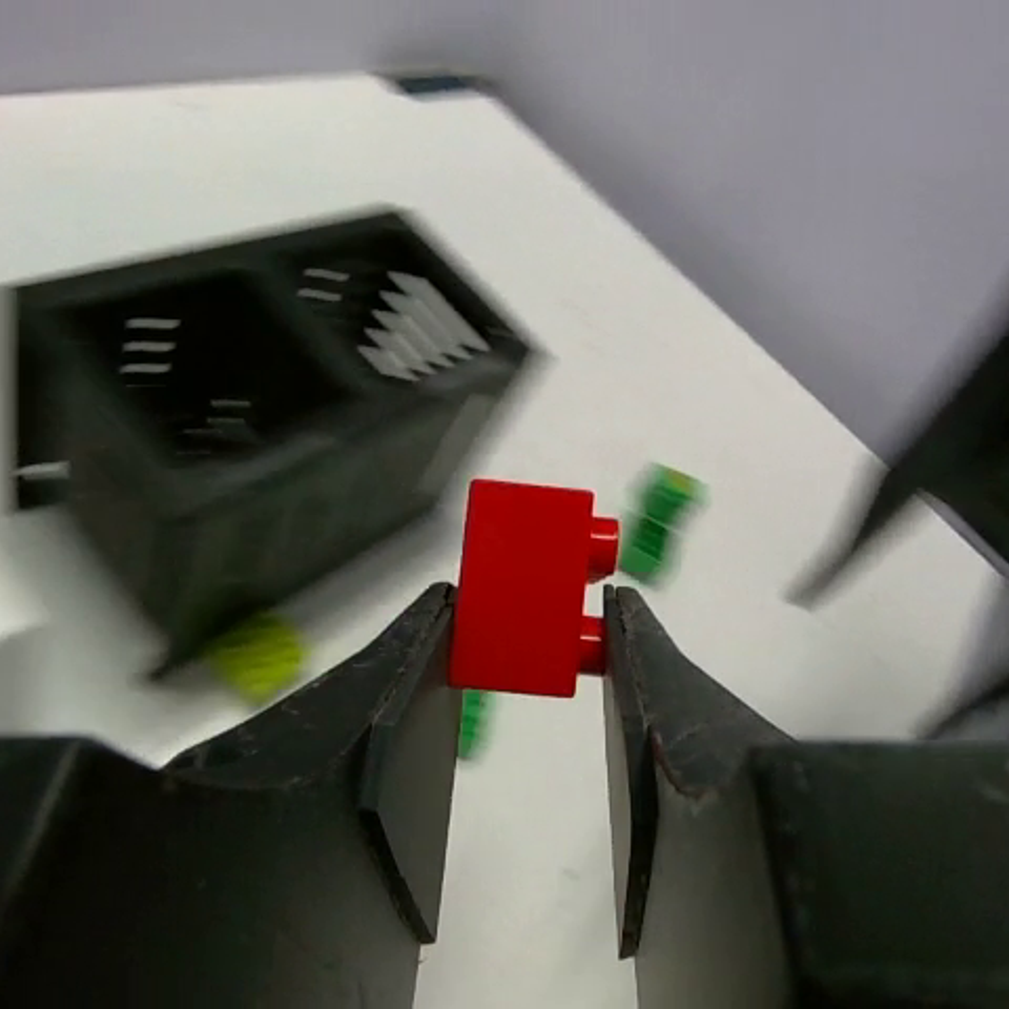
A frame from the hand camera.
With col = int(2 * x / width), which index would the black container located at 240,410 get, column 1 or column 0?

column 0

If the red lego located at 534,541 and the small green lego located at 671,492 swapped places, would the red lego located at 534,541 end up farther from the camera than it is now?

yes

